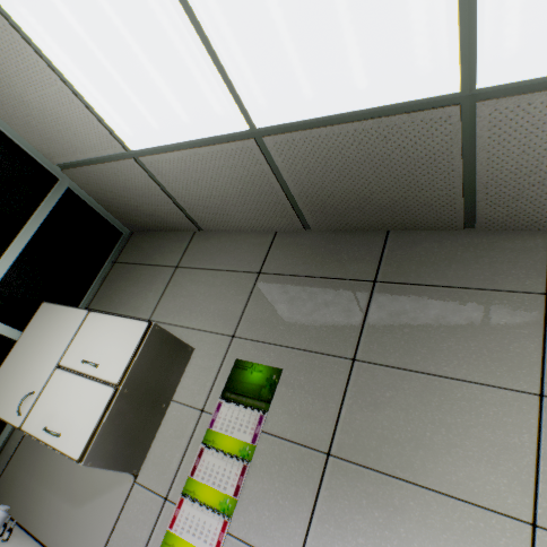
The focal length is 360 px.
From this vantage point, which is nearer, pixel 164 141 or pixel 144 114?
pixel 144 114

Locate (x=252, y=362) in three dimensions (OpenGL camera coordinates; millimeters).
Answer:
(-124, -540, -2143)

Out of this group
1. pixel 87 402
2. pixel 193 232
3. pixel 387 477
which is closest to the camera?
pixel 387 477

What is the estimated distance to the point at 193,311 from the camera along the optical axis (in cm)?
260

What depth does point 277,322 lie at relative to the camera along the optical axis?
2.23 metres

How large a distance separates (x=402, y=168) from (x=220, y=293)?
1430 mm

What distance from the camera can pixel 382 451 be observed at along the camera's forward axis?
157 cm

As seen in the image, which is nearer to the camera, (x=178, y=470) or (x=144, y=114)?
(x=178, y=470)

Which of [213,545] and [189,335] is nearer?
[213,545]

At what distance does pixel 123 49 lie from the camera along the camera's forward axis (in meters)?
1.81

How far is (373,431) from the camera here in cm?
164

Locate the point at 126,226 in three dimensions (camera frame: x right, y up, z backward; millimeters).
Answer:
(-1398, 431, -3515)

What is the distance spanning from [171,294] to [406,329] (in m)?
1.77

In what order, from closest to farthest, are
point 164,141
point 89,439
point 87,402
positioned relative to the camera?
point 89,439, point 87,402, point 164,141

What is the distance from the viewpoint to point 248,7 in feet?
4.74

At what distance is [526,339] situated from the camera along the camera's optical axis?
1.58 metres

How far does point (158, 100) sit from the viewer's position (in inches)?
78.8

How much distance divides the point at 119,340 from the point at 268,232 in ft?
4.15

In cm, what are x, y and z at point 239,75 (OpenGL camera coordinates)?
(-15, 88, -170)

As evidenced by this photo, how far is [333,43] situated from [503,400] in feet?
5.26

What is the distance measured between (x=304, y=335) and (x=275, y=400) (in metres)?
0.41

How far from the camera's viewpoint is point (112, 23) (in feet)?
5.61

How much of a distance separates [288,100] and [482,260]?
1.26 metres
